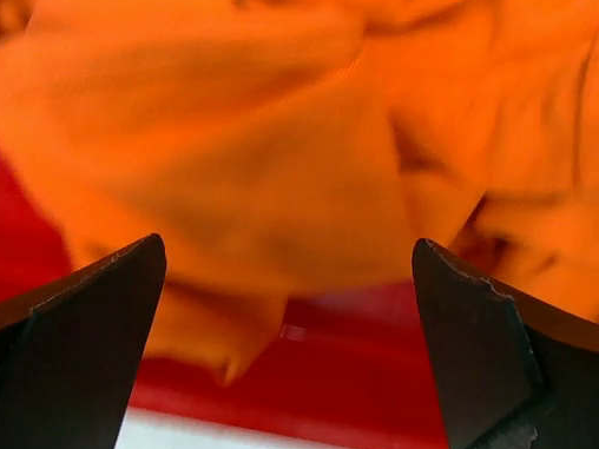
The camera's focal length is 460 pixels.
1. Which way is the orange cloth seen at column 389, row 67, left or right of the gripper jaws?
It's right for the orange cloth seen at column 389, row 67.
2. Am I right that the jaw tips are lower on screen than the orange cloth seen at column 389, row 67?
Yes.
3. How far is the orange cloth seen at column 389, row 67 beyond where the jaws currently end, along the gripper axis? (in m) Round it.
About 0.13 m, forward only.
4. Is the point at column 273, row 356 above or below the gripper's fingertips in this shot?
The point at column 273, row 356 appears below the gripper's fingertips in the shot.
